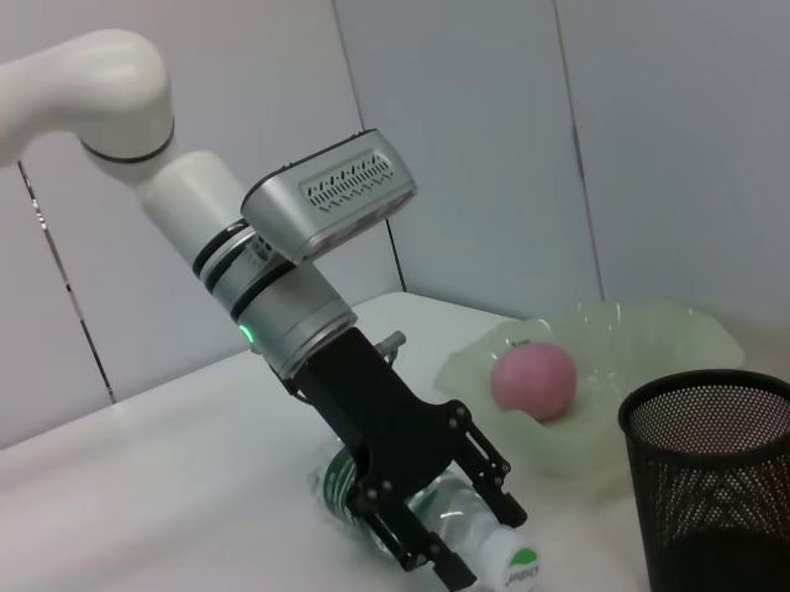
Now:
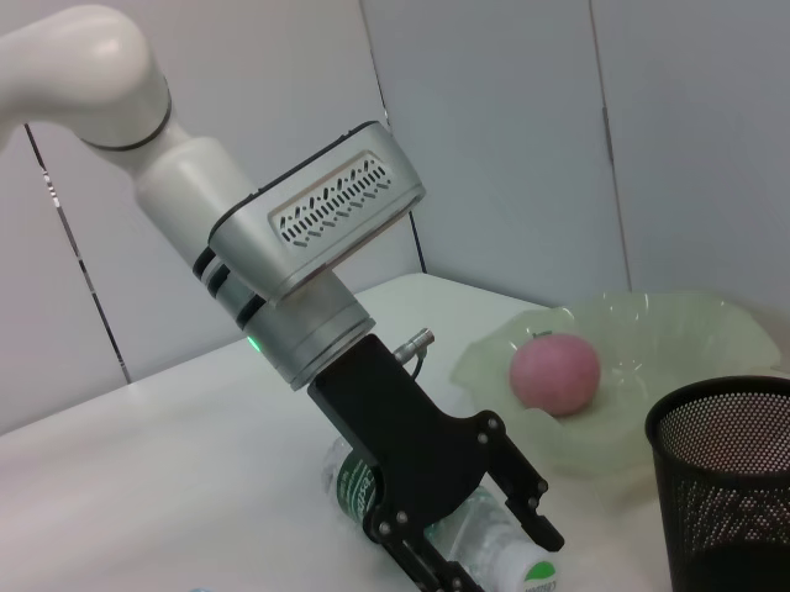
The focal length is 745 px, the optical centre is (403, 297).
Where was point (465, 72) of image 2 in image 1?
[442, 96]
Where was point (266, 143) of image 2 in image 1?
[249, 166]
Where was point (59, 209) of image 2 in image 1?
[47, 232]
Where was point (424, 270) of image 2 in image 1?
[404, 289]
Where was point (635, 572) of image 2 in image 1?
[613, 561]
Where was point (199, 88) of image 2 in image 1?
[184, 113]
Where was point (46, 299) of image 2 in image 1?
[32, 320]
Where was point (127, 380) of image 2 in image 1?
[113, 401]
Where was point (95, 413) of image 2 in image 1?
[82, 433]
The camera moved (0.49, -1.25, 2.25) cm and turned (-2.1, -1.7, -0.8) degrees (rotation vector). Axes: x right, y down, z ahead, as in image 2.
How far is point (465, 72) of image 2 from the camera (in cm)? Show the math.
In image 1: (442, 96)
Lens distortion: small
Corrected for the turn = (442, 96) rotated by (2.1, 1.7, 0.8) degrees = (468, 67)
Shift in y = 67 − 72 = -5 px, too small to triangulate
Depth by eye ≈ 77.4 cm
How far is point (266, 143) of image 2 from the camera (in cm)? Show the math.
In image 1: (249, 166)
Lens distortion: small
Corrected for the turn = (249, 166) rotated by (2.1, 1.7, 0.8) degrees = (273, 136)
Shift in x = 273 − 266 = 7 px, too small to triangulate
Depth by eye ≈ 89.7 cm
